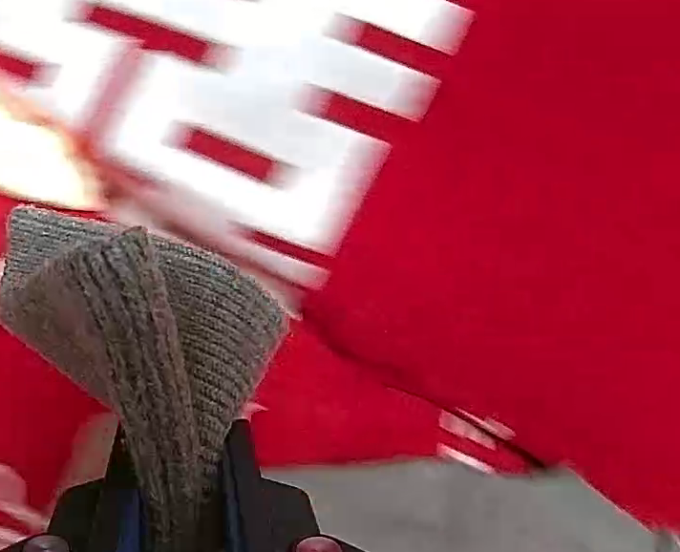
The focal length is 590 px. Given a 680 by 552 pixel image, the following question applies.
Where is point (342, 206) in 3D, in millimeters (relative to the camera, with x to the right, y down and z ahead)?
(2, -43, 372)

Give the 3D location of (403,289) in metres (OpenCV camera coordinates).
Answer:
(0.041, 0.009, 0.383)

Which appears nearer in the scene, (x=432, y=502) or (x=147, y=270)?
(x=147, y=270)

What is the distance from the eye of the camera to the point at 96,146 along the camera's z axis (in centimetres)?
36.6

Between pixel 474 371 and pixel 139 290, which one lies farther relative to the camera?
pixel 474 371

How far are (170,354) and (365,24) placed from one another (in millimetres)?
295

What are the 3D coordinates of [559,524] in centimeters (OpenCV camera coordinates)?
(16.5, 17.0, 37.6)

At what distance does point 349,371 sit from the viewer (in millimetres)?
429

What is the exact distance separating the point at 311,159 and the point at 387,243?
0.070m

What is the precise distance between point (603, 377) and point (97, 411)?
1.029ft

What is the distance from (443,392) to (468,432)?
38 mm

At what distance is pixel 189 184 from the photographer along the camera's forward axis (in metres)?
0.371

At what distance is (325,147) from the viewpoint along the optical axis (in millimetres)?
362

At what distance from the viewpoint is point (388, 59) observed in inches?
13.48

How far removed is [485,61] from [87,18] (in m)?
0.258

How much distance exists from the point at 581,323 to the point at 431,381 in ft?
0.376

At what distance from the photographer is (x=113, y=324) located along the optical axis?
0.094 meters

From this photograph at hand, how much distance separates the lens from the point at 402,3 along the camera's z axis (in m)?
0.330

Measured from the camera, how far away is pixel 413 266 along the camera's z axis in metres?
0.378

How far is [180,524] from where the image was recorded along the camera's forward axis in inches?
3.74
